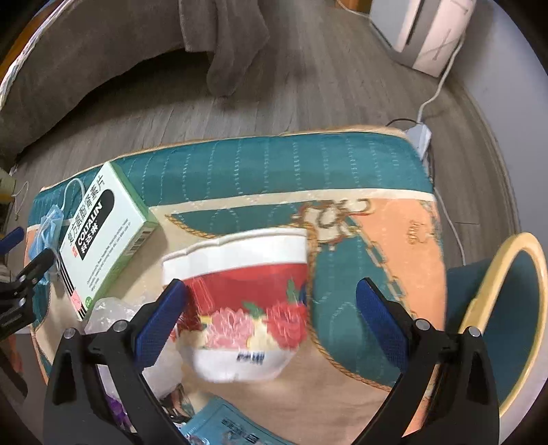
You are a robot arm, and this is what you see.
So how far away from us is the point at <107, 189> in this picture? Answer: 12.0cm
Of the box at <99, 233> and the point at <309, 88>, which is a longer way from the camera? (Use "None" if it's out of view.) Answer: the point at <309, 88>
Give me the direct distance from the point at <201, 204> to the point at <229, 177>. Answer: 2.6cm
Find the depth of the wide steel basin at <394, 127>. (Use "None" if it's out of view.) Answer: None
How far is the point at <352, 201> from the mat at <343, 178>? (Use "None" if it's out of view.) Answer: 1.6cm
